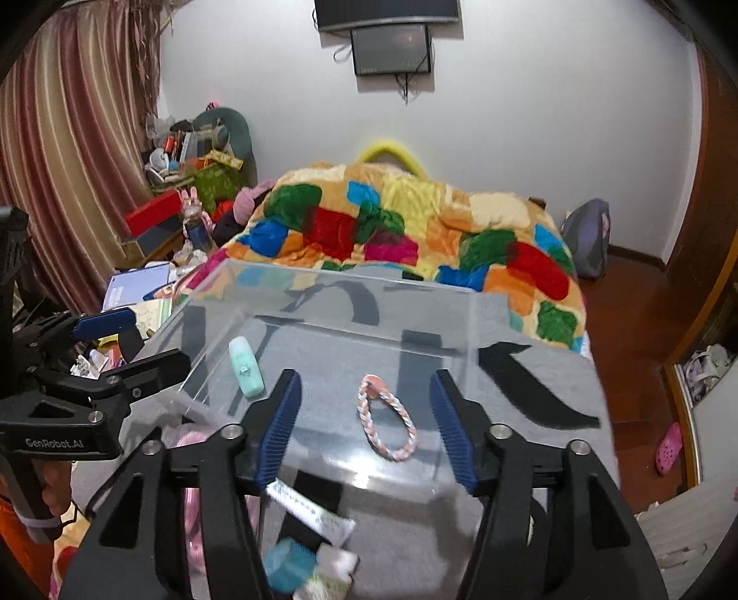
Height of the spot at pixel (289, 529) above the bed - 0.0 centimetres
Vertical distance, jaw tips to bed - 10.3 centimetres
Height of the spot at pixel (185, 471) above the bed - 14.3 centimetres
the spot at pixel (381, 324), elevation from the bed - 2.2 centimetres
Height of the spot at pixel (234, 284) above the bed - 5.1 centimetres
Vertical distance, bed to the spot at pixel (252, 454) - 14.1 centimetres
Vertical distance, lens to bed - 21.5 centimetres
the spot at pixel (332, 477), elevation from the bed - 0.0 centimetres
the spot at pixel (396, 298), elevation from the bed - 5.6 centimetres
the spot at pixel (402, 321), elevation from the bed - 2.9 centimetres
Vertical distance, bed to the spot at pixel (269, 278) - 6.2 centimetres
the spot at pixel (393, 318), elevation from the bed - 3.1 centimetres
